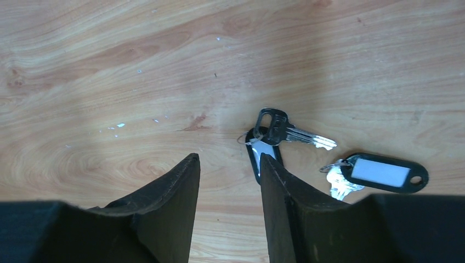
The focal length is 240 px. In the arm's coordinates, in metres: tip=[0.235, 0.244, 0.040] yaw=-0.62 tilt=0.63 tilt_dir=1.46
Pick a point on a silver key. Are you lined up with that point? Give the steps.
Silver key: pixel (283, 131)
Where the gripper would land if lowered straight down: (234, 143)
Gap right in the picture ≈ 0.035 m
Gap up in the picture ≈ 0.014 m
Picture right, in the arm's axes = (cos(yaw), sin(yaw)) = (cos(-0.62), sin(-0.62)) = (0.814, -0.581)
Picture up, in the arm's axes = (-sin(yaw), cos(yaw)) = (0.581, 0.814)
Move = gap right * picture right + gap up * picture up = 0.035 * (0.814, -0.581) + 0.014 * (0.581, 0.814) = (0.037, -0.009) m
Target = tip + move = (0.235, 0.244) + (0.037, -0.009) = (0.272, 0.235) m
Length of the move = sqrt(0.037^2 + (-0.009)^2) = 0.038 m
Lined up (within 0.02 m)? 0.038 >= 0.02, so no
